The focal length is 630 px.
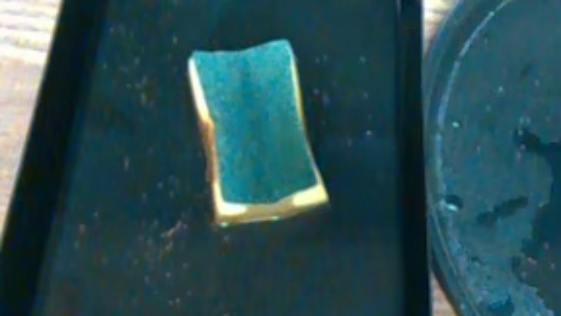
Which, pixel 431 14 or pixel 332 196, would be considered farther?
pixel 431 14

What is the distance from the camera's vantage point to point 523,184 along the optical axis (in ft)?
1.097

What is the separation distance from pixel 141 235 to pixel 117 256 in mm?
15

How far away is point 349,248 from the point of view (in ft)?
1.046

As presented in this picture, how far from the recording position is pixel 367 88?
362 mm

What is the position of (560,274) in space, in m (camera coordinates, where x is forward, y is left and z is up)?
(0.312, -0.146, -0.060)

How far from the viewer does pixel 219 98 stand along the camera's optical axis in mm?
325

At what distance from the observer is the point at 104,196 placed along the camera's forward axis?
0.332 m

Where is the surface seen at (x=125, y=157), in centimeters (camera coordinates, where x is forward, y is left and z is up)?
(34.2, 7.8, 0.0)

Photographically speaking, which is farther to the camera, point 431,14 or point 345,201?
point 431,14

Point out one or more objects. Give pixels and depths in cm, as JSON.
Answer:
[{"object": "rectangular tray", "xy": [100, 258], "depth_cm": 31.8}, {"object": "sponge", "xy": [258, 133], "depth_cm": 31.8}]

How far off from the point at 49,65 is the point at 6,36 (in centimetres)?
6.8

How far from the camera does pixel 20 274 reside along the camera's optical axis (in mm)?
297

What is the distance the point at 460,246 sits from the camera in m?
0.319

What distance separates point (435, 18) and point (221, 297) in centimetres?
21.3

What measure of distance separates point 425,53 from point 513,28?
9.0 centimetres

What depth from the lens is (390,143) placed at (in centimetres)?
34.6
